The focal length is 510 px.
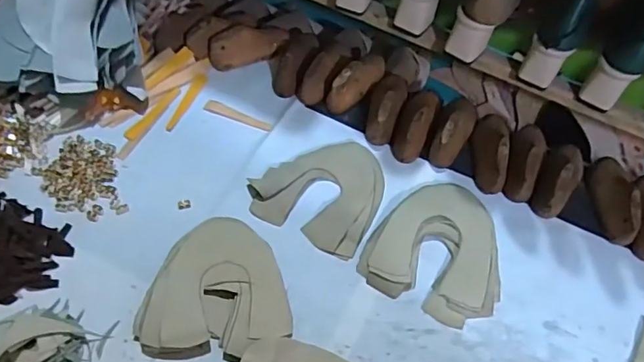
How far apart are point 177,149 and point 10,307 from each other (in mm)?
304

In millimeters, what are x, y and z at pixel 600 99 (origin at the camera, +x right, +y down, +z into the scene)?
(368, -105, 698)

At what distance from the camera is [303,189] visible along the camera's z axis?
2.365 feet

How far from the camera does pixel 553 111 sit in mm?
998

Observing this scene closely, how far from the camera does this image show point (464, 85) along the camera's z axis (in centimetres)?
105.1

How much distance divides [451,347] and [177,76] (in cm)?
58.0

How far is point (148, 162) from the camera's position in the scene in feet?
2.453

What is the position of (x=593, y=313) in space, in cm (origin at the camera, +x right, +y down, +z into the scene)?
(34.8, 17.1, 64.9)

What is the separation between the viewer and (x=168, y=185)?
2.378 ft

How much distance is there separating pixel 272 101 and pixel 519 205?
40.3cm

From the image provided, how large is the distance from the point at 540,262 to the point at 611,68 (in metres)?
0.259

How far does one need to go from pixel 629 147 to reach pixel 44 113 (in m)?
1.017

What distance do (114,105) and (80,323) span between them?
34.7 cm

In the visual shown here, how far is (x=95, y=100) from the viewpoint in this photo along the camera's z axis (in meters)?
0.771

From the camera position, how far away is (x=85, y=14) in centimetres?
74.6

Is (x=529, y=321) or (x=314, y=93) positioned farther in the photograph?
(x=314, y=93)

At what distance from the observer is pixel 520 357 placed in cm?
61.4

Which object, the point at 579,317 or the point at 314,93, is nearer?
the point at 579,317

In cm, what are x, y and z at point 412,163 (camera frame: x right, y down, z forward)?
(13.3, -2.4, 76.7)

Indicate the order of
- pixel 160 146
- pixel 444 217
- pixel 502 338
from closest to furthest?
pixel 502 338 → pixel 444 217 → pixel 160 146

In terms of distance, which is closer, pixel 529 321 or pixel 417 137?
pixel 529 321

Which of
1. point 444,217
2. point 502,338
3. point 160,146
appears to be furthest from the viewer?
point 160,146

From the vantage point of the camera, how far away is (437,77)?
1062 millimetres
